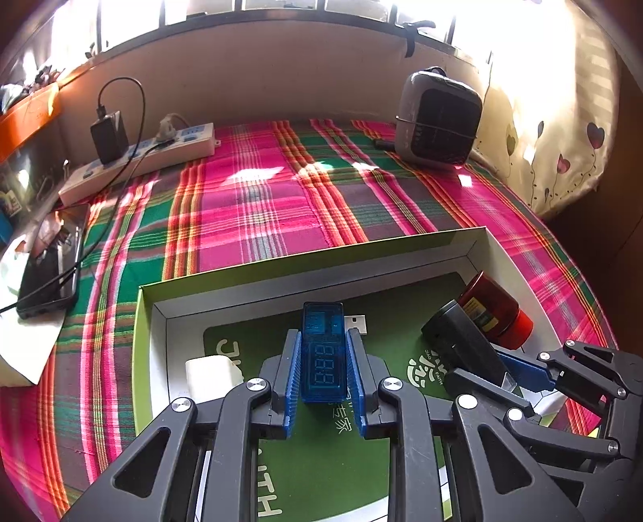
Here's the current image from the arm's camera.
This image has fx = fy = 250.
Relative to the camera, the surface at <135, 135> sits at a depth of 30.9 centimeters.
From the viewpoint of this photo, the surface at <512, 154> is 38.8 centimeters away.
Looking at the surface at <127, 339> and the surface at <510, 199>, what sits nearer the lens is the surface at <127, 339>.
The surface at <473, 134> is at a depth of 24.9 centimeters.
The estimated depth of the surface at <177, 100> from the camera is 30.0 centimeters.
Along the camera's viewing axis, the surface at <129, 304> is 13.3 centimeters out.
